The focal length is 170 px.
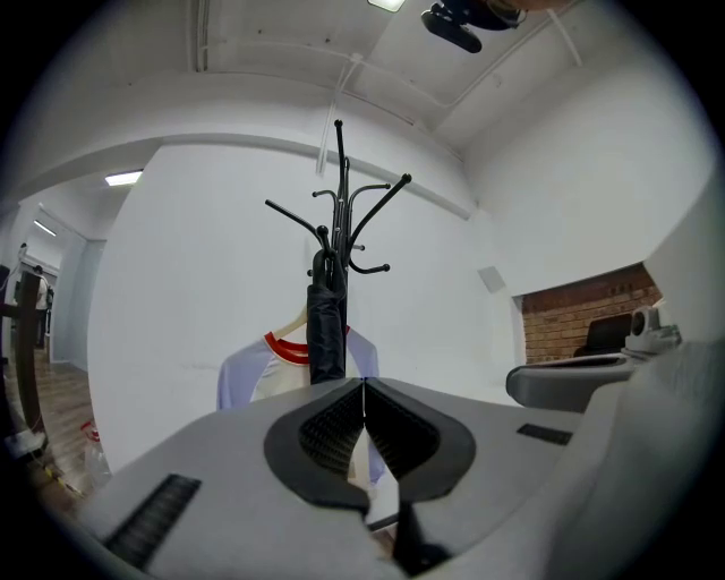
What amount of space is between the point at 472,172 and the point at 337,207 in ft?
6.53

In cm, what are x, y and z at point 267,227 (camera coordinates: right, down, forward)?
(-41.6, -27.2, 66.5)

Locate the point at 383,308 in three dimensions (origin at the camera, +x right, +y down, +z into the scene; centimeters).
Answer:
(9.5, 9.2, 79.8)

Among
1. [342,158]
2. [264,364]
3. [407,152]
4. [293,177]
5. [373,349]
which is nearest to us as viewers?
[264,364]

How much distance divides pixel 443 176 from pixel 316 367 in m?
1.78

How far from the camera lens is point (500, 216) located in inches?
48.68

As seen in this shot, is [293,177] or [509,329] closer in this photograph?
[293,177]

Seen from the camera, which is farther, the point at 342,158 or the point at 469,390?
the point at 469,390

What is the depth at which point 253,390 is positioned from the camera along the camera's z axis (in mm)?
276

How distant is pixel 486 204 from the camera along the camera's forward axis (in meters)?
1.36

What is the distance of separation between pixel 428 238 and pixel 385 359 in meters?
0.81

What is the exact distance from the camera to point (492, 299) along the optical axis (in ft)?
4.05

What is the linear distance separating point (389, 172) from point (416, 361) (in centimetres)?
118.5

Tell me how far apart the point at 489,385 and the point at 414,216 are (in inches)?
53.56

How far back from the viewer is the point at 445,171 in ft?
4.51

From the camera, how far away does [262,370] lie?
0.30 metres

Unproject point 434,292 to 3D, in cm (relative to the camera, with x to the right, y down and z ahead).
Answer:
(41.9, 2.1, 96.5)

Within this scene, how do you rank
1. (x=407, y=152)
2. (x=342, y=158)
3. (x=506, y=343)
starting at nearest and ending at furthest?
(x=342, y=158)
(x=506, y=343)
(x=407, y=152)

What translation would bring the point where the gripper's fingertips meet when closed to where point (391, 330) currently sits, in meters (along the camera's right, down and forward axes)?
(0.124, 0.140, 0.677)

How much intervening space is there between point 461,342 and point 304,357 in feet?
3.22

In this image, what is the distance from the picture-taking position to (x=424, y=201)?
3.859 ft

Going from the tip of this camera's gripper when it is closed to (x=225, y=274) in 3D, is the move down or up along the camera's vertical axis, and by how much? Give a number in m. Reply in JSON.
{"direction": "up", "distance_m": 0.110}

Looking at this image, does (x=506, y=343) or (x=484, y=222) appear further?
(x=484, y=222)

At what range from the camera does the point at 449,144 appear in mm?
1556

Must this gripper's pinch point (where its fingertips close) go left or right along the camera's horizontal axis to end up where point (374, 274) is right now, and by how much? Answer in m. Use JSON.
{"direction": "right", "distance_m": 0.046}

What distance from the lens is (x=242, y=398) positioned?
0.845 feet

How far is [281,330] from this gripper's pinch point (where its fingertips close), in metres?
0.30
